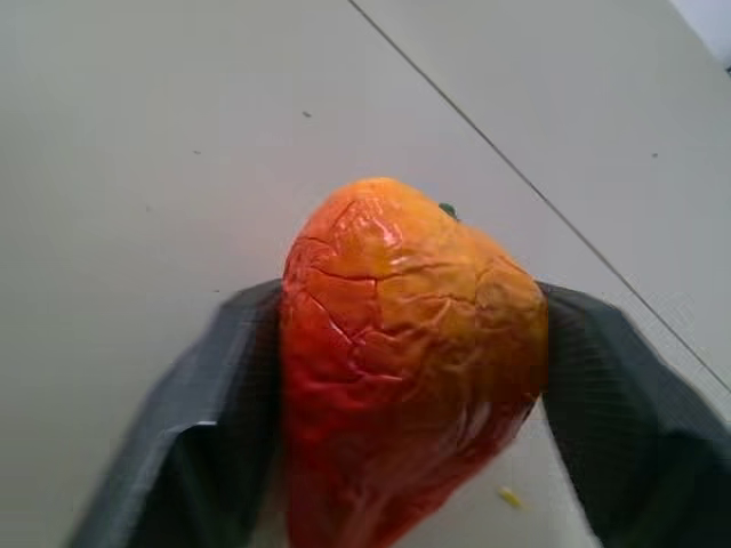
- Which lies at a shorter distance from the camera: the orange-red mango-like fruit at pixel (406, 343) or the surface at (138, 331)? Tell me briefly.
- I'd say the orange-red mango-like fruit at pixel (406, 343).
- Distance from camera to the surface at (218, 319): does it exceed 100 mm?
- no
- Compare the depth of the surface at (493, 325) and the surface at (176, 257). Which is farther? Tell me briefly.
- That would be the surface at (176, 257).
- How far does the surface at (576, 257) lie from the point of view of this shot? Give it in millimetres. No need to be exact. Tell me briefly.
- It's about 180 mm away.
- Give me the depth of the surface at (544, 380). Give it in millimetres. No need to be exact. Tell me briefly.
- Looks like 84 mm.
